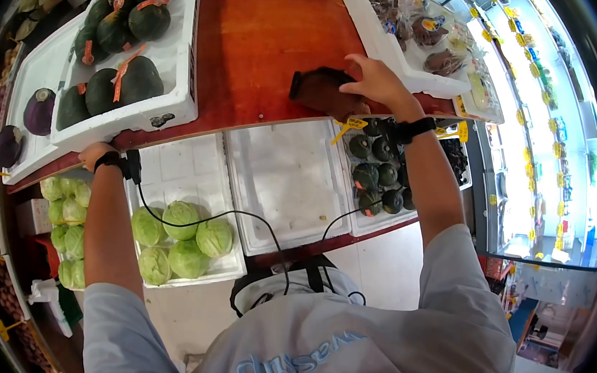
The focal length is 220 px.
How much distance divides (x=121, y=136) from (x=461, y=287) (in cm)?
64.6

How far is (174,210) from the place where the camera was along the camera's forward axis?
25.89 inches

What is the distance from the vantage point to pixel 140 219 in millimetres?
628

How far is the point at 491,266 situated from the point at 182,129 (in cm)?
284.2

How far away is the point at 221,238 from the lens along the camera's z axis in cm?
68.0

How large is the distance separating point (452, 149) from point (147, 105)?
4.606 feet

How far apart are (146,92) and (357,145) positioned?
2.603ft

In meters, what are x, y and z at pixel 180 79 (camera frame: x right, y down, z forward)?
(-0.193, -0.175, 0.295)

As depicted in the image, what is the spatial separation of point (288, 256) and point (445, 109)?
830 mm

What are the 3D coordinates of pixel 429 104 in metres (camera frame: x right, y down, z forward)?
(0.406, -0.250, 0.561)

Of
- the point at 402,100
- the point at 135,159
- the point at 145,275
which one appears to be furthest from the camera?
the point at 145,275

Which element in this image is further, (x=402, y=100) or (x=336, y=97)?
(x=336, y=97)

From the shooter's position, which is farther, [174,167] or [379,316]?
[174,167]

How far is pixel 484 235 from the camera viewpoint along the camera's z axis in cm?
174.9

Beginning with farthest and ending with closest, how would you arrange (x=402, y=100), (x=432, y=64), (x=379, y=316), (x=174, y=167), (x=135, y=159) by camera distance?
(x=174, y=167)
(x=432, y=64)
(x=135, y=159)
(x=402, y=100)
(x=379, y=316)

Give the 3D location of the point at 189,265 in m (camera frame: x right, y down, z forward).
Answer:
(-0.359, 0.261, 0.635)

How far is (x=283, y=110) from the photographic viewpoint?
45.2 centimetres

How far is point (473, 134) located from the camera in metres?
1.725

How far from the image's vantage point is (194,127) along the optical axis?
403 millimetres

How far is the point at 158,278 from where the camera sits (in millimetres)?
613

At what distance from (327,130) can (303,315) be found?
0.727 meters

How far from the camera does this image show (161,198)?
74.6cm

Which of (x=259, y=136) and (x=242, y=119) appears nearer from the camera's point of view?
(x=242, y=119)
